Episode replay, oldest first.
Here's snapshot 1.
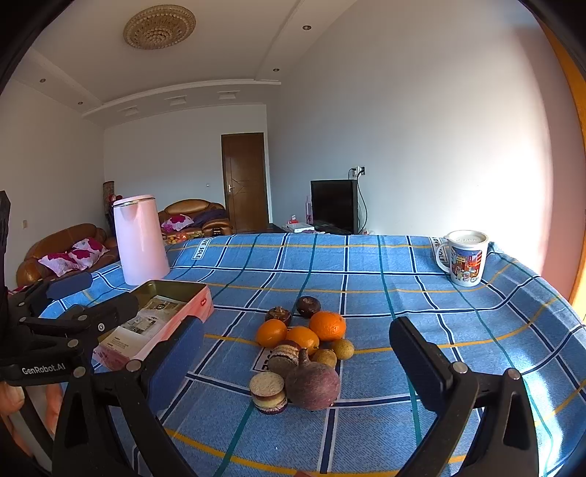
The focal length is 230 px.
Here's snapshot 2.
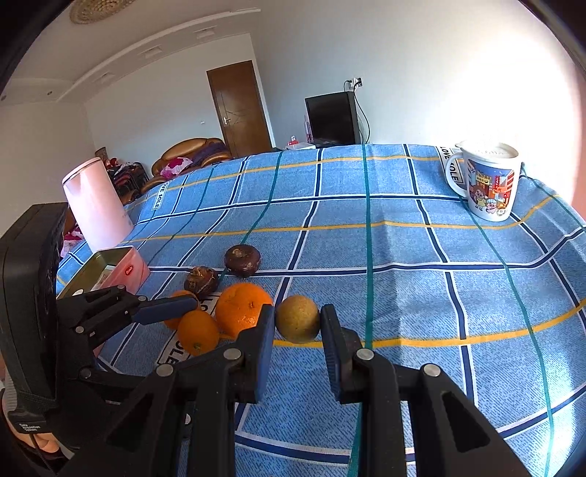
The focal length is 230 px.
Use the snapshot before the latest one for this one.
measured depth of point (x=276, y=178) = 4103 mm
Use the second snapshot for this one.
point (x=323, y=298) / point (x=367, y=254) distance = 70 mm
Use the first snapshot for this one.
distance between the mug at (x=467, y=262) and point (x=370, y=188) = 1496 mm
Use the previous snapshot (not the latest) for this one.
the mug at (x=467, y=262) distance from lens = 345 mm
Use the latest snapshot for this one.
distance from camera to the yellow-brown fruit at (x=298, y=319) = 110 mm
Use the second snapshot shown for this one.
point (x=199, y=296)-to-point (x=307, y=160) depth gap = 167 mm
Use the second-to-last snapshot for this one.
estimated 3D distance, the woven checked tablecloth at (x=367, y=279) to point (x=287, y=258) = 187 mm
